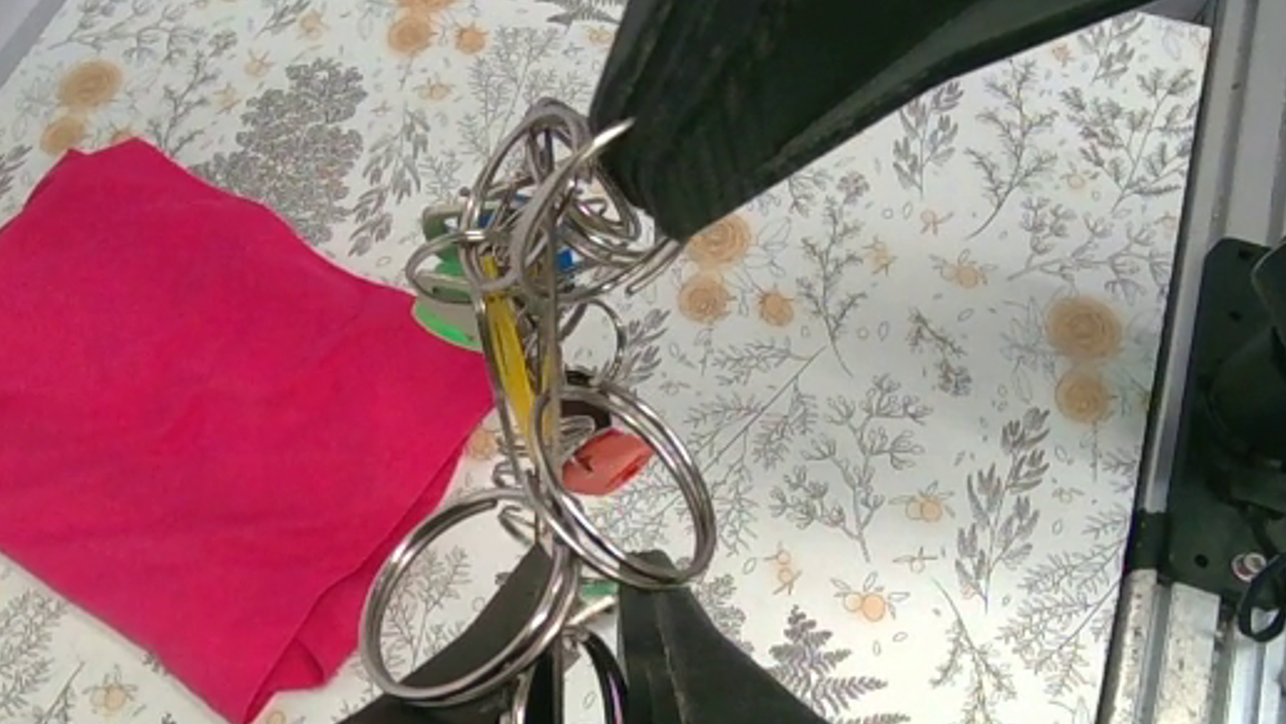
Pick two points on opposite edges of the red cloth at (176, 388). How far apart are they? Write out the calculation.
True span ~ 21.9 cm
Edge pixels: (39, 575), (291, 233)
Span in the image = sqrt((291 - 39)**2 + (575 - 233)**2) = 425 px
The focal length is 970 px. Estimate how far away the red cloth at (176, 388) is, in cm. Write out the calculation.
Distance = focal length * true span / span in the image = 970 * 21.9 / 425 = 50.0 cm
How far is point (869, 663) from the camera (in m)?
0.449
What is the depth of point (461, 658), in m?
0.097
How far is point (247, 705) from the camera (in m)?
0.438
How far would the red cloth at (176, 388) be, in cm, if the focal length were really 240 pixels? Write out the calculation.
Distance = focal length * true span / span in the image = 240 * 21.9 / 425 = 12.4 cm
